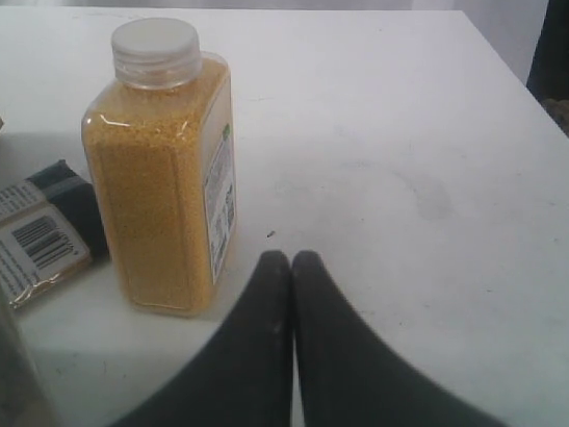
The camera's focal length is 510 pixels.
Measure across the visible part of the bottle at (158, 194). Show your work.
Actual size ≈ 16.5 cm
Edge pixels: (153, 19), (163, 312)
Size in the image = √((163 − 153)² + (312 − 19)²) = 293 px
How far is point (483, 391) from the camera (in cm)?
27.2
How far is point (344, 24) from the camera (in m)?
0.67
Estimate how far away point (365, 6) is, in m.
0.77
